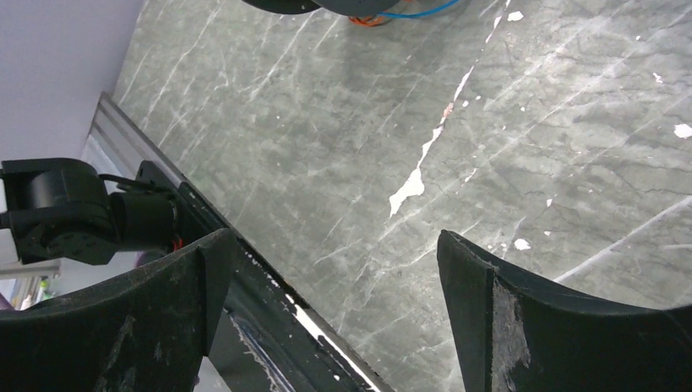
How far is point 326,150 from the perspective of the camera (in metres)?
0.307

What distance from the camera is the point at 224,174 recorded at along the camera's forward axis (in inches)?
15.11

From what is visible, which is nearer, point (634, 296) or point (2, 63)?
point (634, 296)

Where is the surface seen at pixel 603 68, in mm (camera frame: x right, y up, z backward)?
(142, 70, -198)

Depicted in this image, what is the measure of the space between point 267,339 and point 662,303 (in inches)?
11.07

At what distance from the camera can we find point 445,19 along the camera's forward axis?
25.4 cm

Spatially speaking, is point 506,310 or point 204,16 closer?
point 506,310

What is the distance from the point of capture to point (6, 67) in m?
0.478

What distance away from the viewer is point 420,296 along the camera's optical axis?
24.9 centimetres

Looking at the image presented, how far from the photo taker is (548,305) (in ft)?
0.230

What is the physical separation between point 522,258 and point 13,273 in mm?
732

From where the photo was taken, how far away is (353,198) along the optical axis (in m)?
0.288

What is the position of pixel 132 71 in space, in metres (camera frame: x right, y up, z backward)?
(-0.308, 0.179, -0.525)

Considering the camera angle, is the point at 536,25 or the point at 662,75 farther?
the point at 536,25

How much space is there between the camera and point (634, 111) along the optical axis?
0.620 ft

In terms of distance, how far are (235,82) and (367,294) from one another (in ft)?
0.851

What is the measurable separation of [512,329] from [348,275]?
0.209 metres

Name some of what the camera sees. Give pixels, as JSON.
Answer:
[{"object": "black rail", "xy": [237, 273]}]
